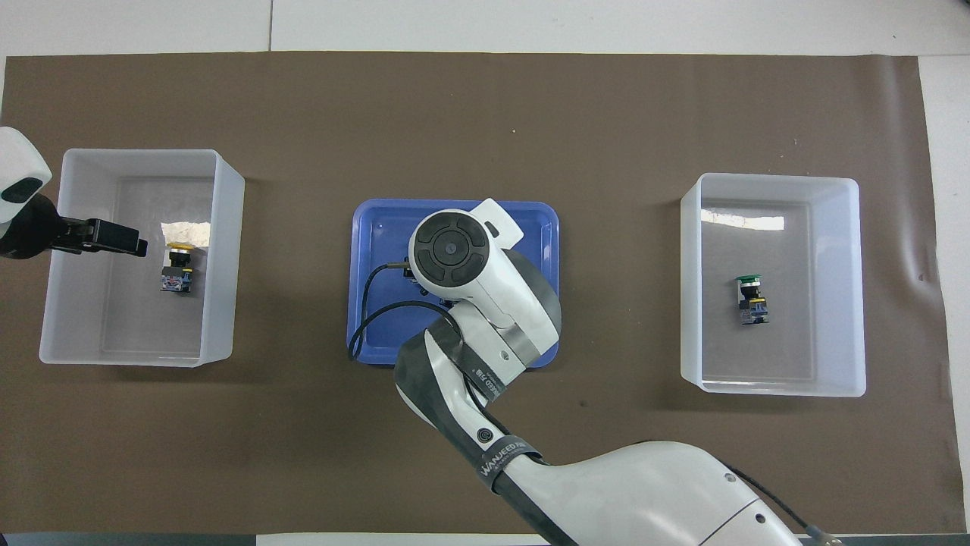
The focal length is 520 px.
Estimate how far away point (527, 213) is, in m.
0.847
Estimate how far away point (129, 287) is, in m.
0.849
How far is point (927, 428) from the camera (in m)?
0.828
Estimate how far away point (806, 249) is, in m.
0.852
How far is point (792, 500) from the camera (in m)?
0.817
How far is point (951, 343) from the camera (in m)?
0.841
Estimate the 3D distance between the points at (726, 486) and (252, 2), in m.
1.016
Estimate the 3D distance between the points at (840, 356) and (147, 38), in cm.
126.3
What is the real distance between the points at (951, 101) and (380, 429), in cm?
110.6
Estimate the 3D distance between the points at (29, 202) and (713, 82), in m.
0.955
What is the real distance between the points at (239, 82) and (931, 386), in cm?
125.2
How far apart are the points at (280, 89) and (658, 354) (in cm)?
77.4
